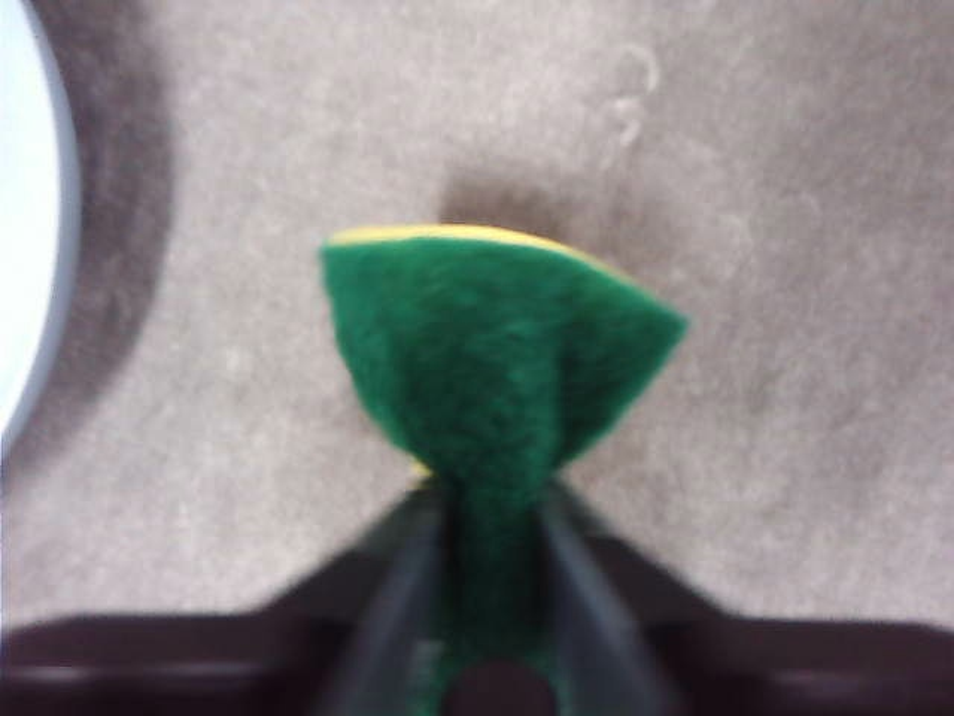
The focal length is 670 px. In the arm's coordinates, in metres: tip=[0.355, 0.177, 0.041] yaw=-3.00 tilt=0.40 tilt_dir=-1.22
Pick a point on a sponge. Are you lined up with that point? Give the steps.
Sponge: pixel (492, 358)
Where the gripper would land: (498, 464)
Offset right in the picture ≈ 0.002 m
Offset up in the picture ≈ 0.025 m
Picture right, in the arm's axes = (cos(yaw), sin(yaw)) = (cos(-3.00), sin(-3.00)) = (-0.990, -0.141)
Picture up, in the arm's axes = (-sin(yaw), cos(yaw)) = (0.141, -0.990)
Move = offset right × picture right + offset up × picture up = 0.002 × (-0.990, -0.141) + 0.025 × (0.141, -0.990) = (0.002, -0.025) m
Goal = tip + move = (0.355, 0.177) + (0.002, -0.025) = (0.357, 0.152) m
Length of the move = √(0.002² + (-0.025)²) = 0.025 m
Lined up (within 0.02 m)? 0.025 ≥ 0.02, so no
